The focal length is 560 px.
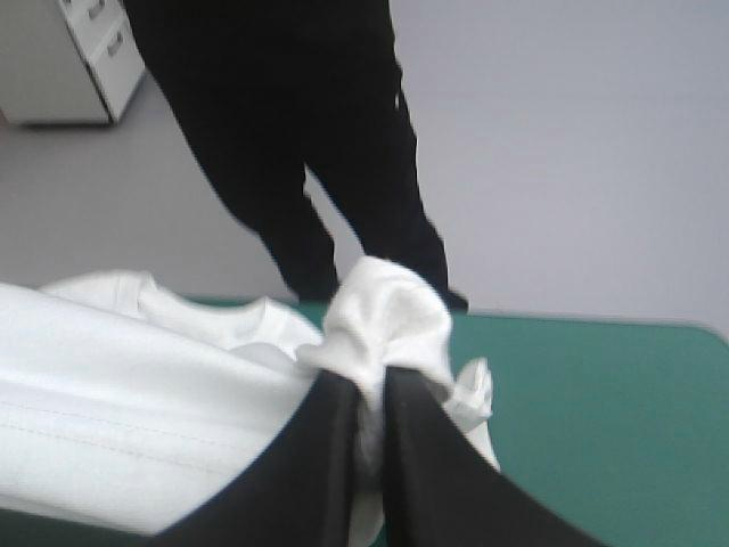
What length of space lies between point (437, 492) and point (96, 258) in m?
1.761

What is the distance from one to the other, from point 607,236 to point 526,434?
1.278m

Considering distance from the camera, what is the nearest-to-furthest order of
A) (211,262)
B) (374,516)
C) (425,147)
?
(374,516)
(211,262)
(425,147)

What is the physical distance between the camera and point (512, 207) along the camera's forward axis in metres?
1.693

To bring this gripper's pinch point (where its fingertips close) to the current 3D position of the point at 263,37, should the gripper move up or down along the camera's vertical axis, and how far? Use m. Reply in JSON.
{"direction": "up", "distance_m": 0.267}

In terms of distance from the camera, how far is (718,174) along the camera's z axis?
5.747 feet

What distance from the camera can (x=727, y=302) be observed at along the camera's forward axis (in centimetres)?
143.6

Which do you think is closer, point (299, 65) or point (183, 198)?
point (299, 65)

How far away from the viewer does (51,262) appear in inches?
64.59

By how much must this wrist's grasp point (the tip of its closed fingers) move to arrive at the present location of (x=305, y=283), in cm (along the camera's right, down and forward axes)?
(-12.2, 4.4, 105.7)

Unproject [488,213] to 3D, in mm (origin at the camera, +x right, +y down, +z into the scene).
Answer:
(372, -99, 1678)

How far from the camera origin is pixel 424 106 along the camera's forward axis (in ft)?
6.776

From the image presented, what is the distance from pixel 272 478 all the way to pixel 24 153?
2299 mm

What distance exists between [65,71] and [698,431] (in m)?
2.088

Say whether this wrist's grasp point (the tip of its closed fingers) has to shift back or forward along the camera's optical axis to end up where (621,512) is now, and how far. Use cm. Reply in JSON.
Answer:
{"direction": "forward", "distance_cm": 29.9}

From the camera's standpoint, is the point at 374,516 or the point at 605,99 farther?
the point at 605,99

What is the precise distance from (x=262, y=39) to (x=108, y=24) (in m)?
1.726

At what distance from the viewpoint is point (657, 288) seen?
1469 mm

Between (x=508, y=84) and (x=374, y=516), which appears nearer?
(x=374, y=516)

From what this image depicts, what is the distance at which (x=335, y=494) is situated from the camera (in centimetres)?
7.0

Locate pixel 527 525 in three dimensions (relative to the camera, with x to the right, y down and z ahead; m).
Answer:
(0.018, 0.031, 0.063)

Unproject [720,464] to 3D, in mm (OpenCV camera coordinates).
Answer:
(277, 168, 439)

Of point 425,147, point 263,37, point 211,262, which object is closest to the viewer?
point 263,37

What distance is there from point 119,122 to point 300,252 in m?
1.380

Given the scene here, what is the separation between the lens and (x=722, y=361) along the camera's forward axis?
1.628 feet

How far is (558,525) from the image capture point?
6.4 cm

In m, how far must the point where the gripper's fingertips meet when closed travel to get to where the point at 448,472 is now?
0.047
